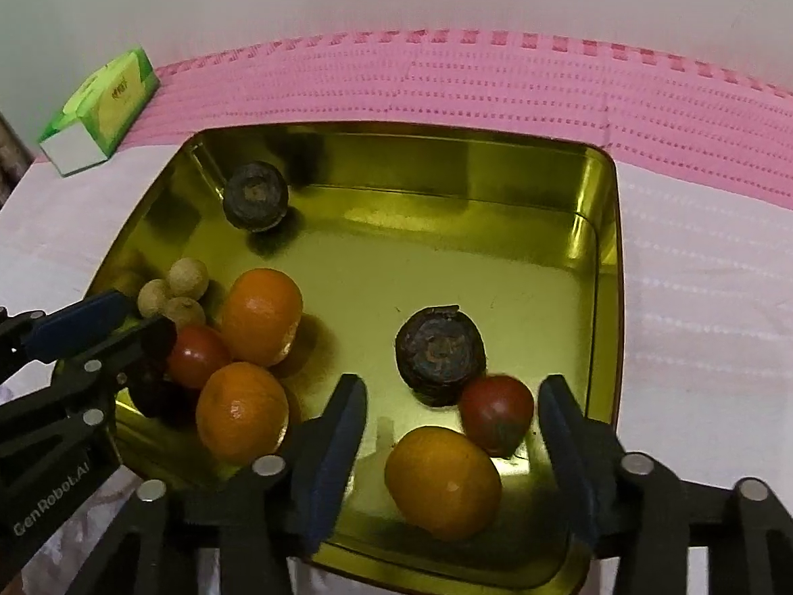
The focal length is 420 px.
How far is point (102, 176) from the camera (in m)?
0.287
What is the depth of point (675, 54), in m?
0.288
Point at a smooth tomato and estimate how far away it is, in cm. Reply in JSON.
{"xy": [496, 414], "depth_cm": 13.5}
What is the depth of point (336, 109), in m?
0.280
